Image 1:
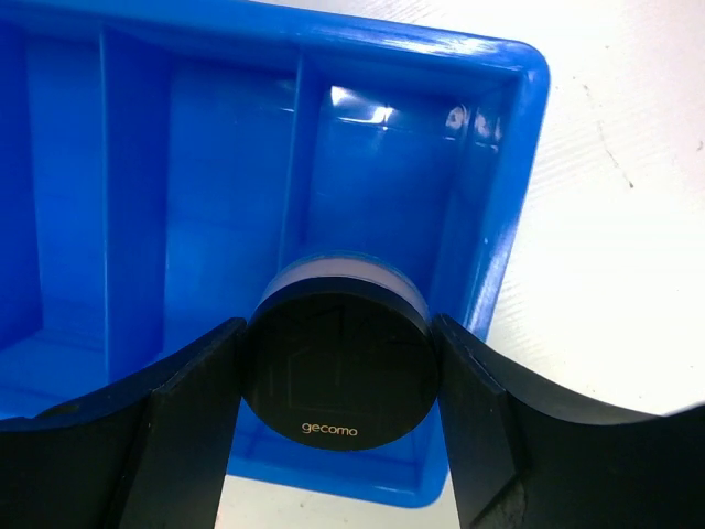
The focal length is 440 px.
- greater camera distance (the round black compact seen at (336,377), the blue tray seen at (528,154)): the blue tray
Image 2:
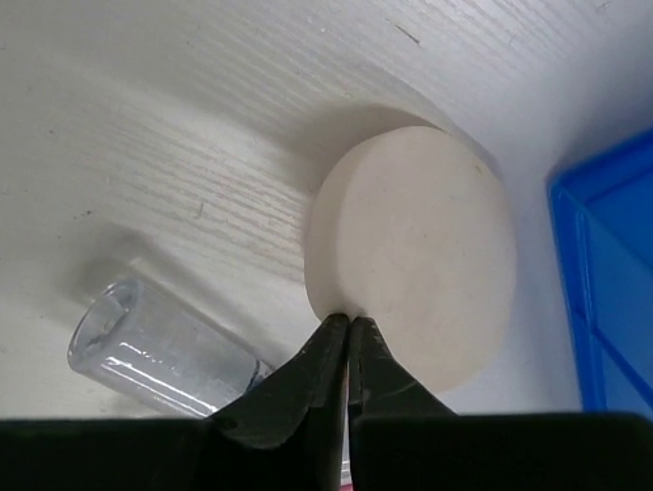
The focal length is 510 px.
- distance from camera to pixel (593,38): 0.17m
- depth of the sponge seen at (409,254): 0.16m
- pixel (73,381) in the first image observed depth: 0.23m
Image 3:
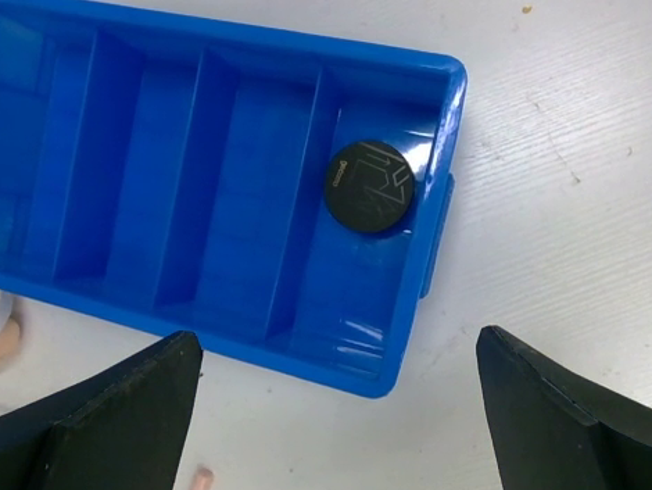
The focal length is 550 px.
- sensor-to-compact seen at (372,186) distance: 0.37m
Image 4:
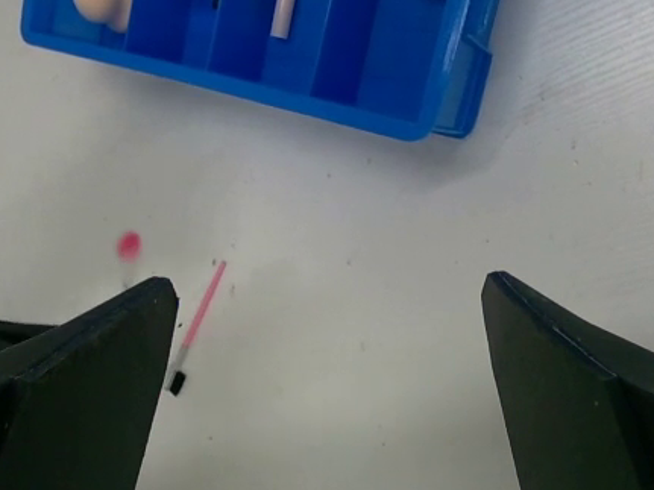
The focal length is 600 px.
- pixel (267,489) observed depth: 0.48m
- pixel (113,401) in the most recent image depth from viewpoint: 0.11m
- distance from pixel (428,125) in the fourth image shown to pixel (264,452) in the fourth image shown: 0.30m
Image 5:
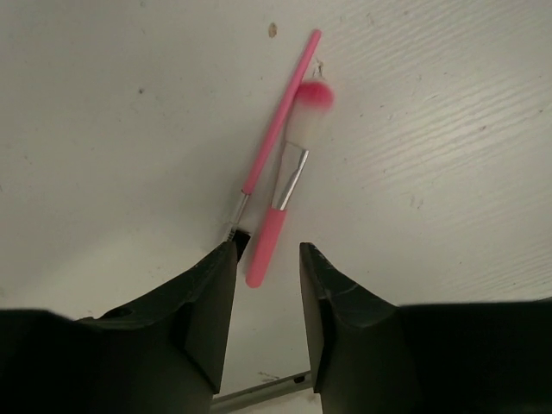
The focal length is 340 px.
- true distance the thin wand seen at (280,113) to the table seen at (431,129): 0.07m
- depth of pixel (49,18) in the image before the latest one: 0.46m
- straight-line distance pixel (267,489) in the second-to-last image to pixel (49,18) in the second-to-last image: 0.40m
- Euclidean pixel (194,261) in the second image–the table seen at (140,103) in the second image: 0.06m
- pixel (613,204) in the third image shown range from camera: 0.36m
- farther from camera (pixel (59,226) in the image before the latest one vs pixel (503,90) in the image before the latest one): pixel (59,226) in the image before the latest one
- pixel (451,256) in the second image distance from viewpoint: 0.17m
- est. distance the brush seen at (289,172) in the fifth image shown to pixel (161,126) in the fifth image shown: 0.07m
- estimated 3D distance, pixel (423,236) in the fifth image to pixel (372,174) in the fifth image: 0.05m
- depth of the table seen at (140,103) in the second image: 0.15m
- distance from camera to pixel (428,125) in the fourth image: 0.30m
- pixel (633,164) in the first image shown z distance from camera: 0.23m
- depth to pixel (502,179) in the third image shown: 0.38m
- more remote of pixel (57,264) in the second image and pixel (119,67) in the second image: pixel (57,264) in the second image
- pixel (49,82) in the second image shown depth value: 0.15m
